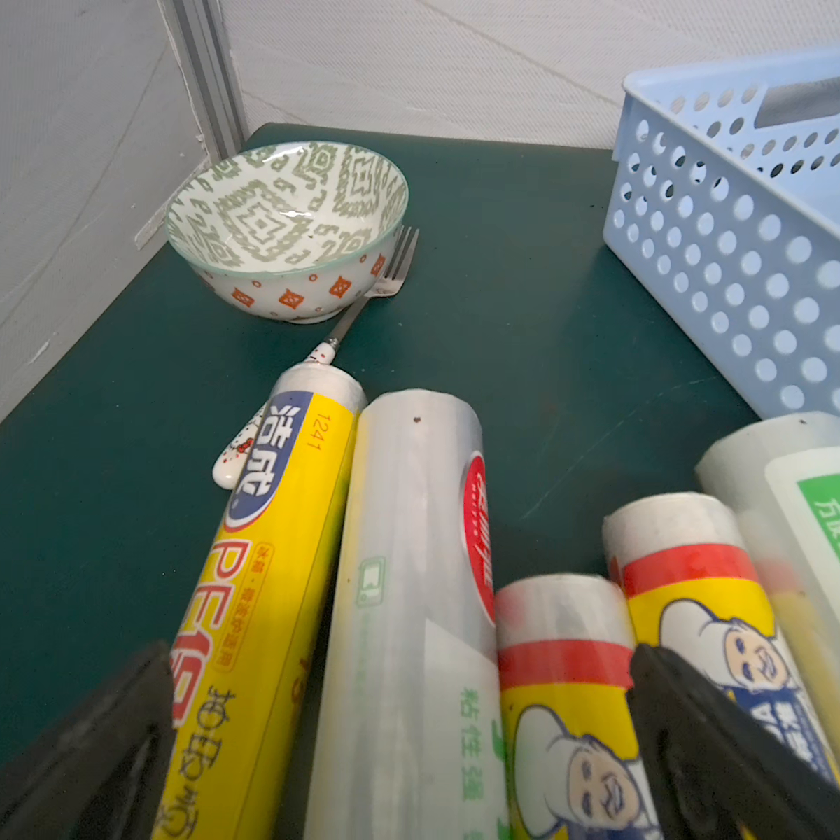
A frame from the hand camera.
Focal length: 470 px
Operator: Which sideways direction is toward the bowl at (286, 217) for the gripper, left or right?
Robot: left
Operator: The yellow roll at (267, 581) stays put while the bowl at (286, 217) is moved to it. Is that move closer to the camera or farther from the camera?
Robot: closer
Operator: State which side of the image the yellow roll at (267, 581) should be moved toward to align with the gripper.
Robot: right
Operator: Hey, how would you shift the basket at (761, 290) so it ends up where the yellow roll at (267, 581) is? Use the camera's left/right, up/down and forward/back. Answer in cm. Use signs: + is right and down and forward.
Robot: (-18.7, 9.3, -5.5)
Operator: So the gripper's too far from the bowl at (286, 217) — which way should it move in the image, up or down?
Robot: up
